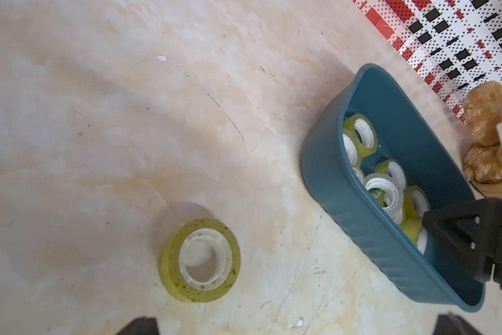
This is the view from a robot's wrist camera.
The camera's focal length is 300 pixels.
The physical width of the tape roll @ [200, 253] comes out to 5.0cm.
